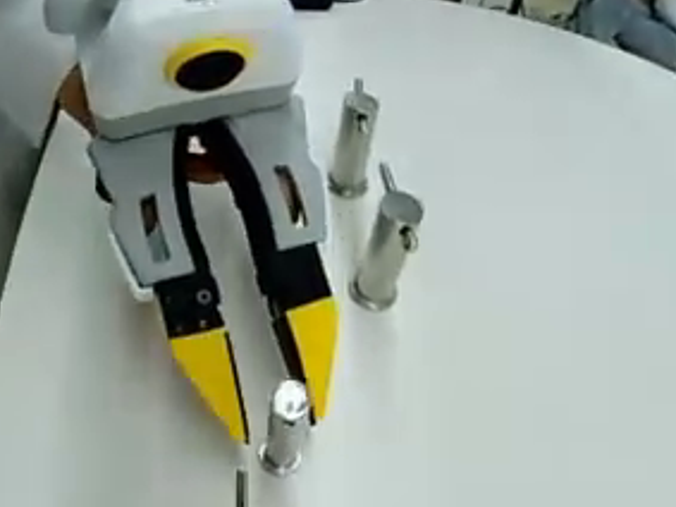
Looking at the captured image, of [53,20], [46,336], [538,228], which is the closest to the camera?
[53,20]

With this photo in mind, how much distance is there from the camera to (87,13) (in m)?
0.14

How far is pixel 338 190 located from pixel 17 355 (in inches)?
8.02

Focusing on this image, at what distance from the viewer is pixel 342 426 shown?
0.21 m

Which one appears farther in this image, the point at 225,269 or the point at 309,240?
the point at 225,269

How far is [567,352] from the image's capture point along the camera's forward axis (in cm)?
26.4

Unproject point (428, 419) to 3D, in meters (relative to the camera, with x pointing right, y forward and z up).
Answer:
(0.044, 0.224, -0.074)

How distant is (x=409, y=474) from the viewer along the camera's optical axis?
205 millimetres

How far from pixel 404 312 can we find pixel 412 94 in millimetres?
217

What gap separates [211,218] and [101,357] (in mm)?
103

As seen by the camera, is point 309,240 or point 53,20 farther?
point 309,240

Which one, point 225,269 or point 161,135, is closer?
point 161,135

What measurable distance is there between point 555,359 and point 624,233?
0.15 meters

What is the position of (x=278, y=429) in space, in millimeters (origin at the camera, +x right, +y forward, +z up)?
(-19, 161, -59)

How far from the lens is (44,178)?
0.29 meters

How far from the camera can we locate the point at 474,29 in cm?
53.1

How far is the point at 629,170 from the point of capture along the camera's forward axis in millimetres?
408

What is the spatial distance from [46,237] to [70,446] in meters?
0.13

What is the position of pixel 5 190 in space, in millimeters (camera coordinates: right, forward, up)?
(-216, 286, 55)

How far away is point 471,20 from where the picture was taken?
55.1 centimetres

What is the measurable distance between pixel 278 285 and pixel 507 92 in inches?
14.05

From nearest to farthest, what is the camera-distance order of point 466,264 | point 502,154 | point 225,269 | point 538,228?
point 225,269 < point 466,264 < point 538,228 < point 502,154

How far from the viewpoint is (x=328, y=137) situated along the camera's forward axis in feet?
1.13
